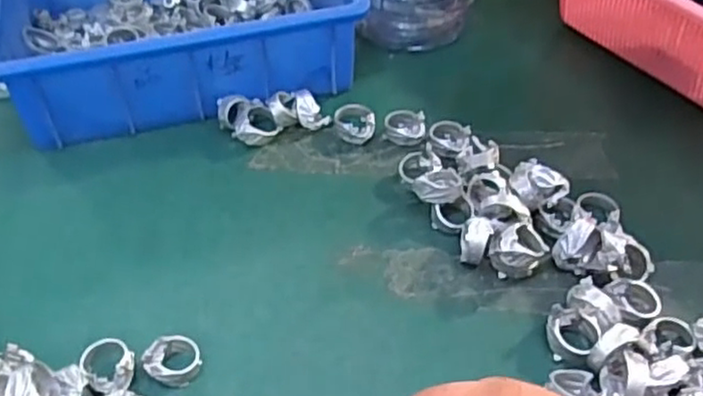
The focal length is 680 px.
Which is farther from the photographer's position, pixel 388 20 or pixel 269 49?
pixel 388 20

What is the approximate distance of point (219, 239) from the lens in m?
0.395

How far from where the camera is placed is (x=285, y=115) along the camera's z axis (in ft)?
1.461

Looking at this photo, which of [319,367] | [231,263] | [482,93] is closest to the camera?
[319,367]

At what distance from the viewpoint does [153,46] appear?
0.410 meters

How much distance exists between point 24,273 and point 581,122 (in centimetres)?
36.6

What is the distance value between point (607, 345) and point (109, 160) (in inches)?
12.57

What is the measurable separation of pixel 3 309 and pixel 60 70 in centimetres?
14.3

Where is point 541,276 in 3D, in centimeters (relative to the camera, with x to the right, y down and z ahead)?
(10.6, 4.4, 37.8)

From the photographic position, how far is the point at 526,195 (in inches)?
15.36

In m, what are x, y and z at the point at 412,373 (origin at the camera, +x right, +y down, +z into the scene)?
(0.031, 0.088, 0.339)

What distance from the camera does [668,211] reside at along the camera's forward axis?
0.409 meters

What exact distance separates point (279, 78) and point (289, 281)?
0.155 meters

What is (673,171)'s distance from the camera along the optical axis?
42.9cm

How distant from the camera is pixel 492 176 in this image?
1.318 ft

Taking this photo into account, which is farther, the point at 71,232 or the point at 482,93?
the point at 482,93

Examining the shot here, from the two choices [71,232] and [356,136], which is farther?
[356,136]

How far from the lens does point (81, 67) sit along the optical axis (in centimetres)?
40.9

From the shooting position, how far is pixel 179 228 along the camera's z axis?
403 millimetres

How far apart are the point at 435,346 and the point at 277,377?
0.082 metres

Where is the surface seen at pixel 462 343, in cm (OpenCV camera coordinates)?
(5.7, 7.5, 34.9)

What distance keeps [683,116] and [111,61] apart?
1.239 ft

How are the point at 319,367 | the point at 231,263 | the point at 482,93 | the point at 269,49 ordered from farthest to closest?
1. the point at 482,93
2. the point at 269,49
3. the point at 231,263
4. the point at 319,367
